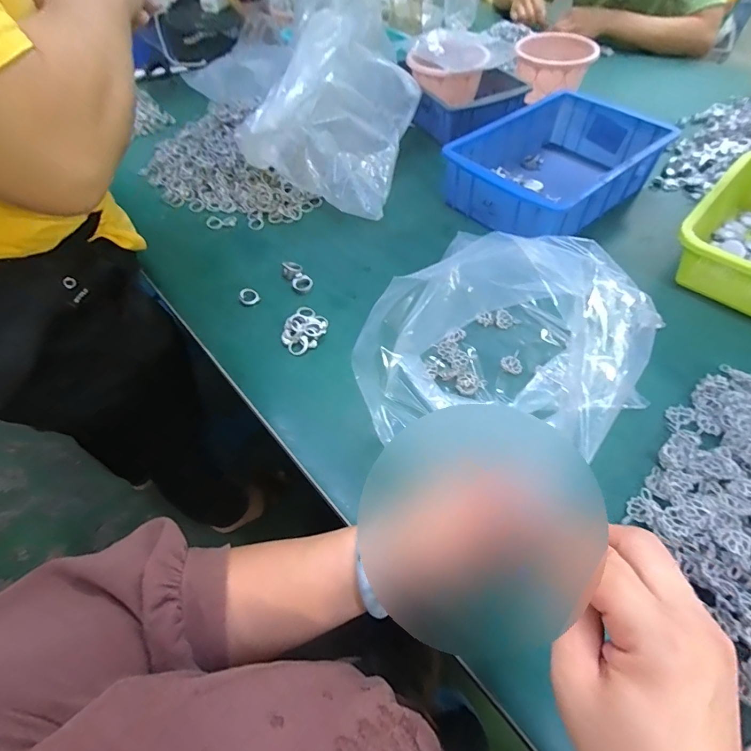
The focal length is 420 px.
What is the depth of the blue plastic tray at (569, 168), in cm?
64.1
